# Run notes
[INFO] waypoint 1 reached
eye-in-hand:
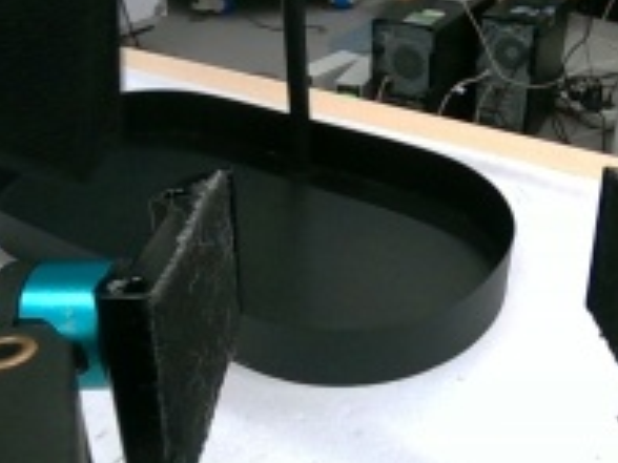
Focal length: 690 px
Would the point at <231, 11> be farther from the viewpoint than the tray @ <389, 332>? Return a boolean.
True
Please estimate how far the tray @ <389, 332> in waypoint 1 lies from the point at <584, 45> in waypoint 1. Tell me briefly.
Around 2.375 m.
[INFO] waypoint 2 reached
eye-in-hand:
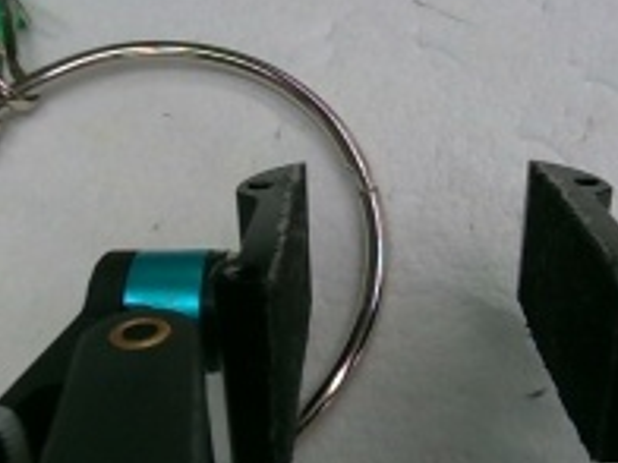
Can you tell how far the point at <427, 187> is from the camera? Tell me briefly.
It's 0.120 m away.
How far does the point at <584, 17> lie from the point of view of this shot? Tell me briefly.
Estimated at 0.137 m.
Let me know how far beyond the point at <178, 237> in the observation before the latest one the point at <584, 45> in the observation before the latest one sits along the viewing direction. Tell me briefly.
The point at <584, 45> in the observation before the latest one is farther by 2.233 m.
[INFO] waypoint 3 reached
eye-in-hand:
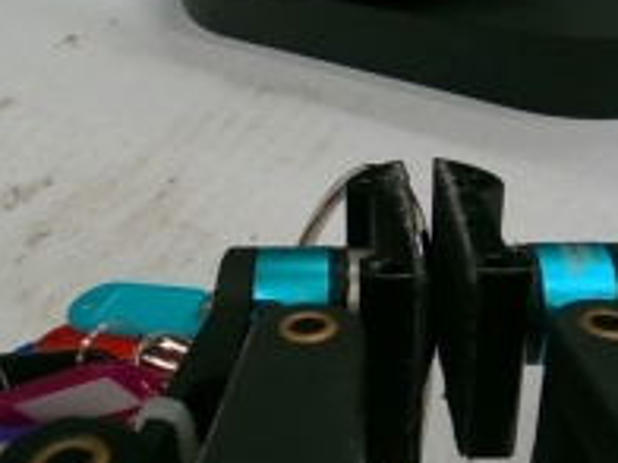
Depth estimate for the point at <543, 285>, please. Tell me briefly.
The depth is 0.088 m.
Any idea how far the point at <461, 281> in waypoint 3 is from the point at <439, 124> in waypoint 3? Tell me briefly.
Estimated: 0.151 m.
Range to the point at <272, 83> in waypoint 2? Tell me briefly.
Its depth is about 0.134 m.
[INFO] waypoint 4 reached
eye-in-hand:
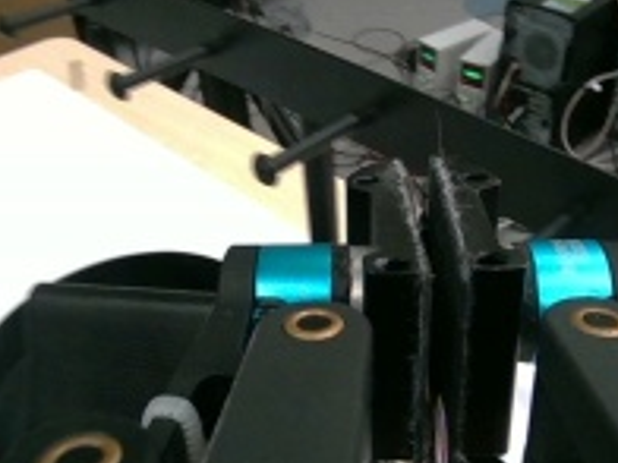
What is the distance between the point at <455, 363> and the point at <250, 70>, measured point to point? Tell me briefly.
Roughly 0.158 m in a straight line.
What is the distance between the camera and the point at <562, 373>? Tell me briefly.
The depth is 0.070 m.
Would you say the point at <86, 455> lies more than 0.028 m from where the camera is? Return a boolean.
True
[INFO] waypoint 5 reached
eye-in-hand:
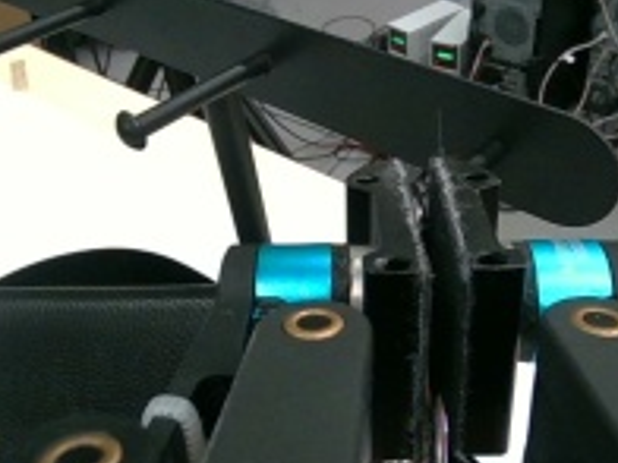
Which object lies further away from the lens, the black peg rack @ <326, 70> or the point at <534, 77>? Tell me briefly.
The more distant is the point at <534, 77>.
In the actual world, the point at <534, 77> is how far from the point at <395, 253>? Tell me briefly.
That's roughly 1.484 m.
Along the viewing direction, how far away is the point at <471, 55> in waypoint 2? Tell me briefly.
Its depth is about 0.135 m.
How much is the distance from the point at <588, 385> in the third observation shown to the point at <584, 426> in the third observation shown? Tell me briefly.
Roughly 0.004 m in a straight line.
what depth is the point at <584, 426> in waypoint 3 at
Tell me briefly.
0.066 m.
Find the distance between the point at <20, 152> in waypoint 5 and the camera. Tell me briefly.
The depth is 0.506 m.
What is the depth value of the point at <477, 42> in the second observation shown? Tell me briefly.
0.136 m from the camera.
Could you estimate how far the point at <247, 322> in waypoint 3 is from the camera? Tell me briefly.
About 0.090 m.
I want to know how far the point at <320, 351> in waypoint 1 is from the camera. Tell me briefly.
Around 0.255 m.
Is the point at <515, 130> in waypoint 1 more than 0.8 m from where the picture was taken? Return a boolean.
True
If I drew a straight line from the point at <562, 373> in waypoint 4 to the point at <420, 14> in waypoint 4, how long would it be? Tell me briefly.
About 2.340 m apart.
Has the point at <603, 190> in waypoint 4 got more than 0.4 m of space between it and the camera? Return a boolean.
False
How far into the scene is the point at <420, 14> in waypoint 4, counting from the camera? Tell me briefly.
It's about 2.265 m away.
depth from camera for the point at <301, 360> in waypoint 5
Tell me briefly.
That's 0.071 m.
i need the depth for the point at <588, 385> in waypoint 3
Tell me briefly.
0.066 m.
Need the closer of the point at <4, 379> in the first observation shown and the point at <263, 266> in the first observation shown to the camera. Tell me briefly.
The point at <4, 379> in the first observation shown is nearer.
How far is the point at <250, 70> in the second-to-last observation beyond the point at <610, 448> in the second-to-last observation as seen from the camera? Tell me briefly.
Depth difference is 0.168 m.
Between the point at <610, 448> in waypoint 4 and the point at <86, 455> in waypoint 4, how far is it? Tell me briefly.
Looks like 0.047 m.
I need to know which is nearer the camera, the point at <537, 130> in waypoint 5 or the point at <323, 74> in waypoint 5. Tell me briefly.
The point at <537, 130> in waypoint 5 is closer.
